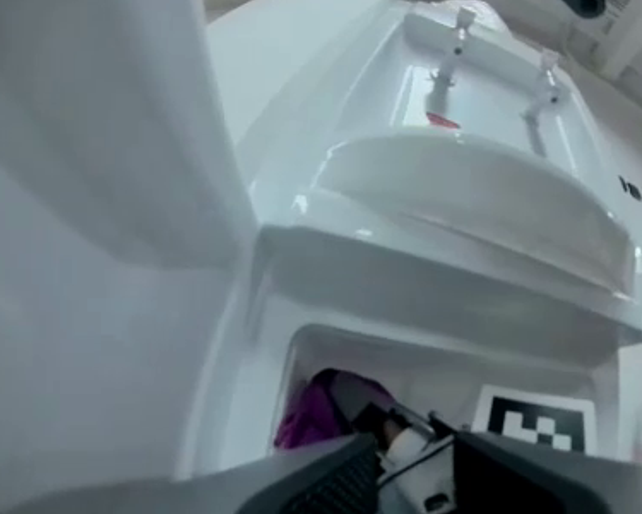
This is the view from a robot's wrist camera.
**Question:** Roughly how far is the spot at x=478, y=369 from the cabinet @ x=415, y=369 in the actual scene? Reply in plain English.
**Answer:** Best guess: 0.043 m.

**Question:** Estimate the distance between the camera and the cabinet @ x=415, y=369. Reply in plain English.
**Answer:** 0.136 m.

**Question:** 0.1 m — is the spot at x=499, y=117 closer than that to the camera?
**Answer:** No

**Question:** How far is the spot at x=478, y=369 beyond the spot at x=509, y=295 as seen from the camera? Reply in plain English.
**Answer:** Roughly 0.021 m.

